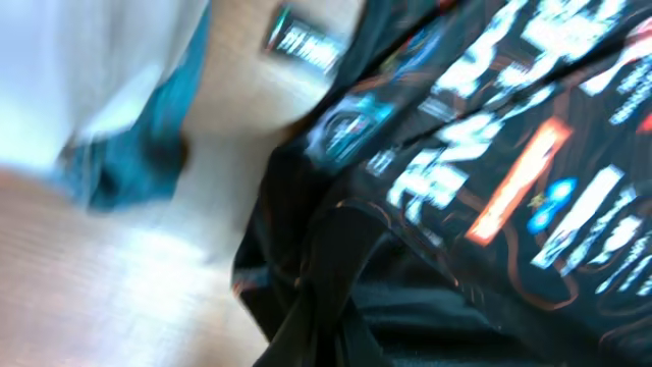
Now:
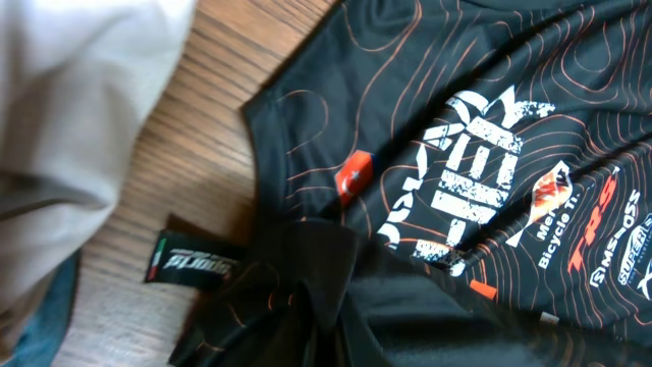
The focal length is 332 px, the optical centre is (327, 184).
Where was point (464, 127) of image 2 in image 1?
out of view
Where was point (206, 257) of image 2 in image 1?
[320, 39]
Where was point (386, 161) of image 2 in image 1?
out of view
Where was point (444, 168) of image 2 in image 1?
out of view
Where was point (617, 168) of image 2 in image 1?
out of view
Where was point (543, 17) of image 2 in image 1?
out of view
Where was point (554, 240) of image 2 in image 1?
[643, 91]
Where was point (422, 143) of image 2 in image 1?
out of view
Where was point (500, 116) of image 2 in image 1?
out of view
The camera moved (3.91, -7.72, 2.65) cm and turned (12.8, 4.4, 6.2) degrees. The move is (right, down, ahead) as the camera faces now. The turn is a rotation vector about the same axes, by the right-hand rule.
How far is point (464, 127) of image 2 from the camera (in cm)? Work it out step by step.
Same point in image 1: out of view, so can't triangulate
Depth ≈ 20.8 cm
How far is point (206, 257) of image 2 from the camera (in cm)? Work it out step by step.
Same point in image 1: (320, 39)
Lens distortion: small
Corrected for the turn = (320, 39) rotated by (-12.8, -4.4, -6.2) degrees = (285, 123)
Shift in y = 123 − 257 = -134 px
Pixels from centre = 123 − 184 = -61 px
Depth = (focal length × move down − pixels from centre × move ahead) ÷ shift = (332 × (-7.72) − (-61) × 2.65) ÷ (-134) = (-2563.04 − (-161.65)) ÷ (-134) = -2401.39 ÷ (-134) = 17.9 cm
